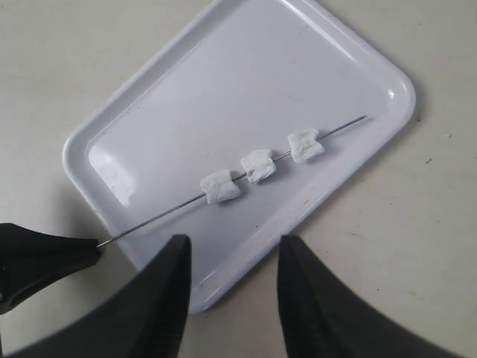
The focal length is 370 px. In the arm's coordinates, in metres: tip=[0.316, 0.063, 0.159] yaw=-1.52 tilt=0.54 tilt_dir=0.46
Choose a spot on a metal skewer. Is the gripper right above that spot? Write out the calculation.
Metal skewer: pixel (171, 210)
Spot straight below the gripper: (284, 234)
Gap right in the image ≈ -0.095 m
Gap up in the image ≈ 0.017 m
Image right, in the arm's axes = (cos(yaw), sin(yaw)) = (cos(-1.52), sin(-1.52)) = (0.051, -0.999)
Image up, in the arm's axes = (-sin(yaw), cos(yaw)) = (0.999, 0.051)
Move = gap right × image right + gap up × image up = -0.095 × (0.051, -0.999) + 0.017 × (0.999, 0.051) = (0.012, 0.096) m
Goal = tip + move = (0.316, 0.063) + (0.012, 0.096) = (0.328, 0.159) m
Length of the move = √(0.012² + 0.096²) = 0.097 m
Lined up (within 0.02 m)? 0.097 ≥ 0.02, so no
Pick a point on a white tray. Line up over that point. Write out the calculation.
White tray: pixel (258, 71)
Spot straight below the gripper: (284, 234)
Gap right in the image ≈ -0.022 m
Gap up in the image ≈ 0.138 m
Image right, in the arm's axes = (cos(yaw), sin(yaw)) = (cos(-1.52), sin(-1.52)) = (0.051, -0.999)
Image up, in the arm's axes = (-sin(yaw), cos(yaw)) = (0.999, 0.051)
Move = gap right × image right + gap up × image up = -0.022 × (0.051, -0.999) + 0.138 × (0.999, 0.051) = (0.137, 0.029) m
Goal = tip + move = (0.316, 0.063) + (0.137, 0.029) = (0.453, 0.092) m
Length of the move = √(0.137² + 0.029²) = 0.140 m
Already lined up (within 0.02 m)? 0.140 ≥ 0.02, so no
